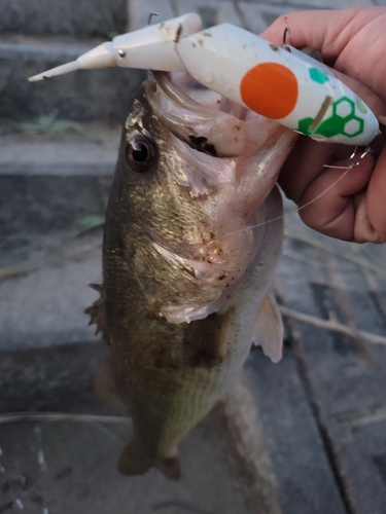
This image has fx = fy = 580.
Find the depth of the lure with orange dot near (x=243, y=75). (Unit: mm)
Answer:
260 mm
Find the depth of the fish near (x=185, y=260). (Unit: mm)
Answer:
352 mm
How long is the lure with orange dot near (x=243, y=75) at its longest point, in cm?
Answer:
15.8 cm
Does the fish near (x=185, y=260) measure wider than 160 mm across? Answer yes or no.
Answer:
no
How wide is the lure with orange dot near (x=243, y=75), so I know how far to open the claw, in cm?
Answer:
3.1 cm
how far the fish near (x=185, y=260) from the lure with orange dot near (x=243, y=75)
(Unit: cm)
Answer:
12.7 cm
